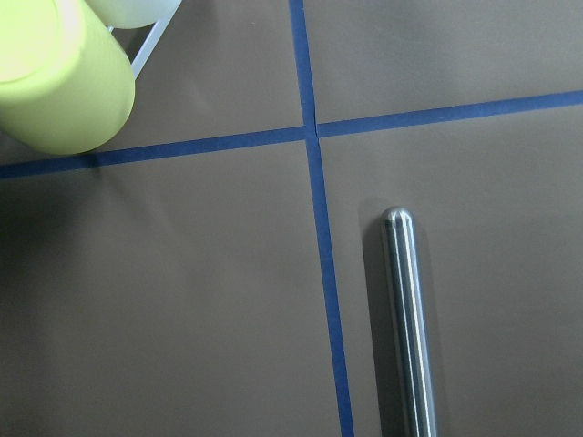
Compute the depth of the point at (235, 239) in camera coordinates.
~12.1 inches
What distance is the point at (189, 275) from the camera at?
~12.2 inches
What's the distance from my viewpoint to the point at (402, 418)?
~12.6 inches
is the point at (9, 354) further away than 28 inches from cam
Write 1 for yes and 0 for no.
0
